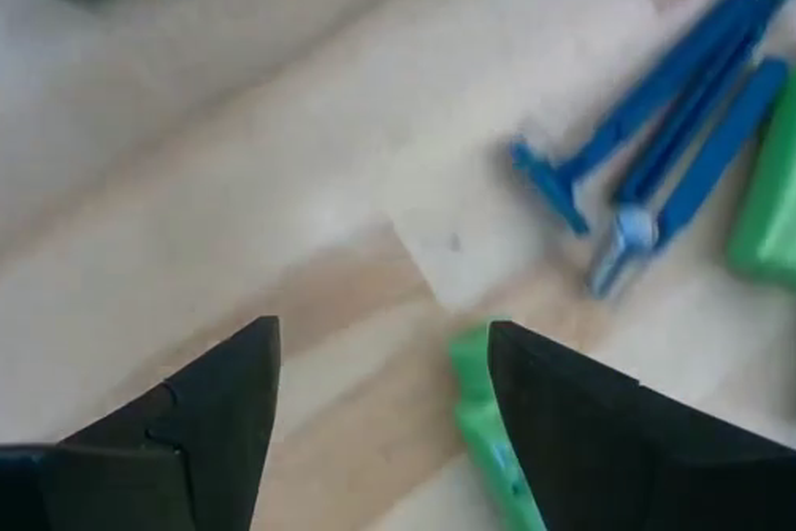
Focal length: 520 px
(1) Before grasping the bright green bottle @ 787,235, what lateral and vertical alignment move is needed in metres?
Solution: 0.144 m right and 0.001 m up in the gripper's own frame.
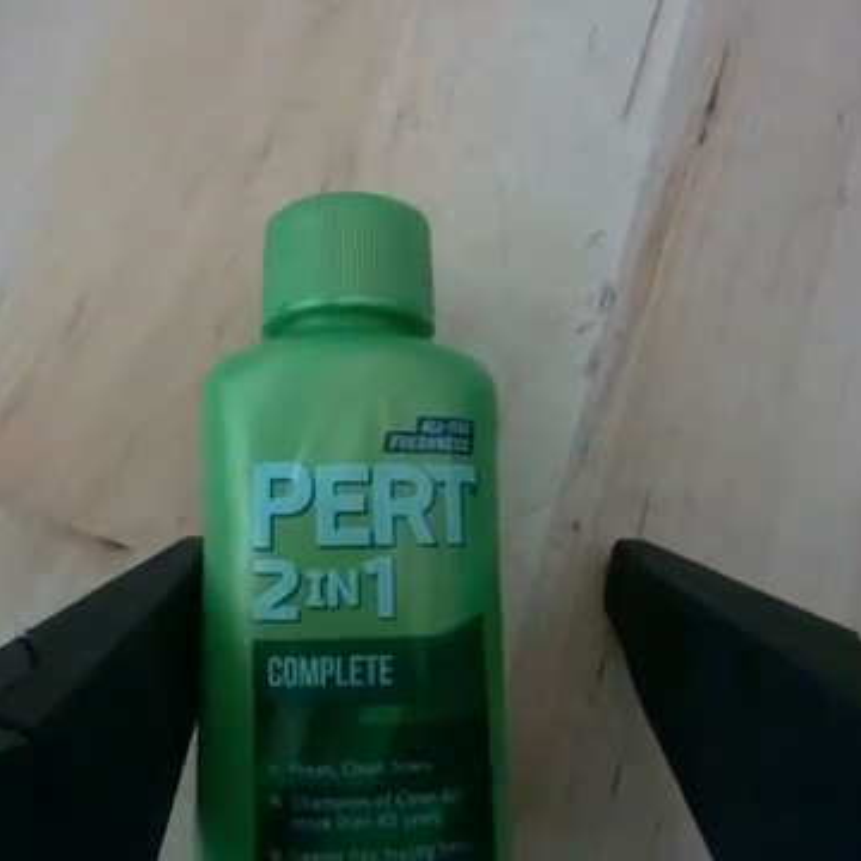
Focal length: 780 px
(2) Before grasping the bright green bottle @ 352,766, what lateral and vertical alignment move is needed in metres?
Solution: 0.009 m left and 0.001 m down in the gripper's own frame.
